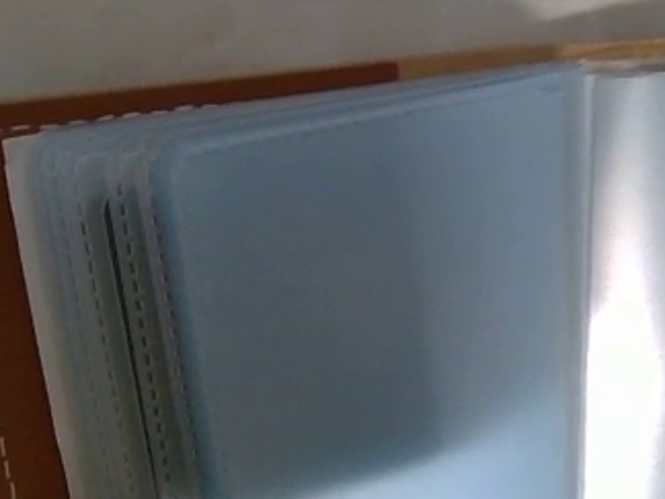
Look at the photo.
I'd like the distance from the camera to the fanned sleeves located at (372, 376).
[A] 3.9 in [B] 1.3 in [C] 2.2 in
[A] 3.9 in
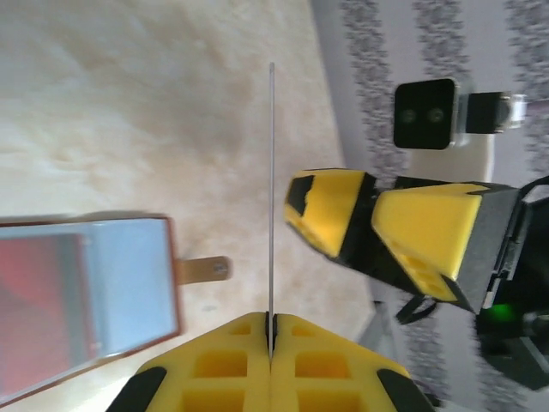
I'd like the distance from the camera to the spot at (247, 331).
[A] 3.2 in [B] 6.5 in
[A] 3.2 in
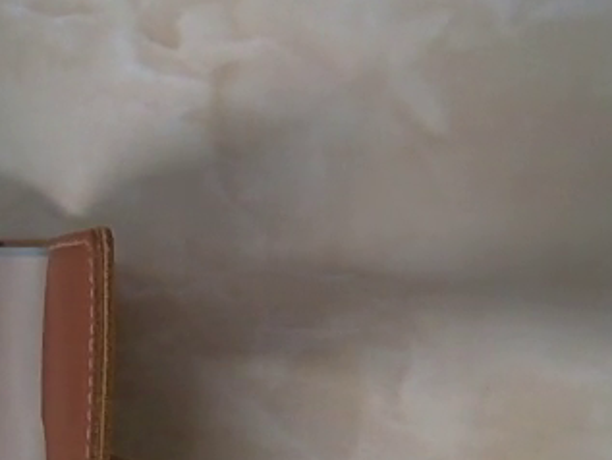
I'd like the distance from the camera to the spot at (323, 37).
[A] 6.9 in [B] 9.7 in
[A] 6.9 in
